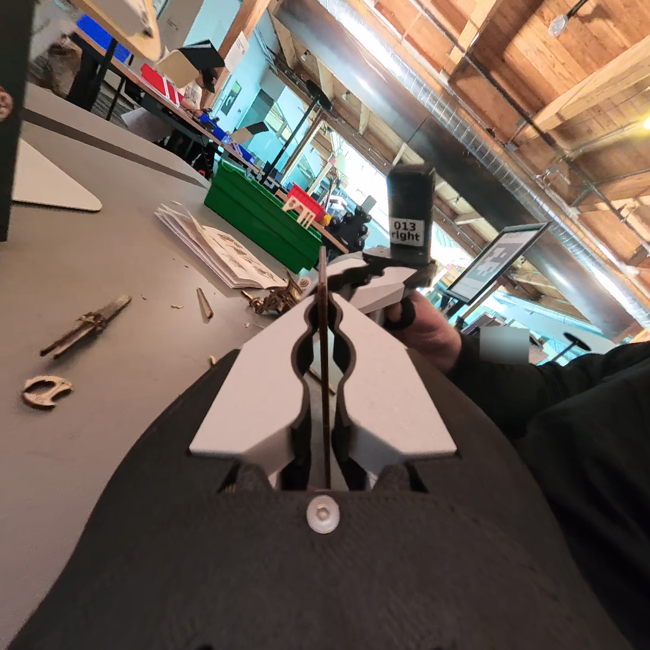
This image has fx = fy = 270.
Of the booklet at 218,246 and pixel 167,385, the shallower in depth is pixel 167,385.
Along the viewing axis, pixel 96,82 lies beyond the sheet at 324,369 by 119.0 cm.
Measured from the camera, the closer of pixel 608,40 and pixel 463,150 is pixel 608,40.
The straight-line distance between the sheet at 324,369 and the booklet at 218,246 is 33.4 cm.
